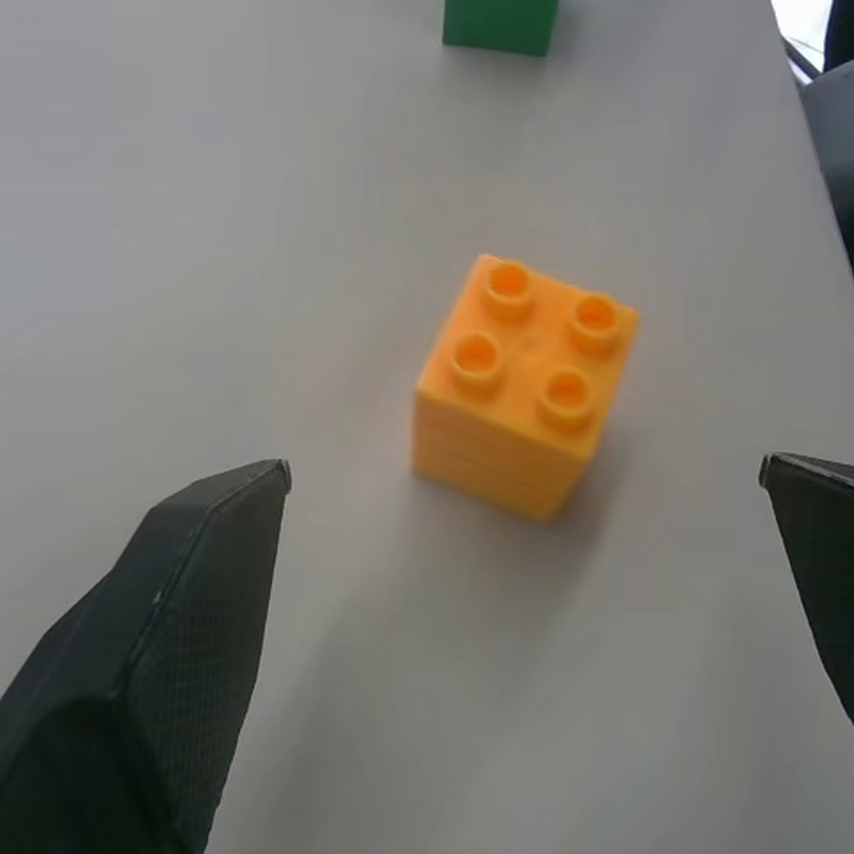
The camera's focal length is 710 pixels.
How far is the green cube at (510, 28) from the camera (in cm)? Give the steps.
Physical span ≈ 3.0 cm
Endpoints: (443, 28), (552, 28)
Span in pixels = 552 - 443 = 109 px
Depth = focal length · physical span / span in pixels = 710 · 3.0 / 109 = 19.5 cm
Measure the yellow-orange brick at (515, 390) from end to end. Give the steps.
Physical span ≈ 4.3 cm
Endpoints: (475, 494), (559, 282)
Span in pixels = √((559 - 475)² + (494 - 282)²) = 228 px
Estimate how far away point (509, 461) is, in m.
0.120
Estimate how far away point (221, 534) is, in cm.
7.4
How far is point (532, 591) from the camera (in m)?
0.131
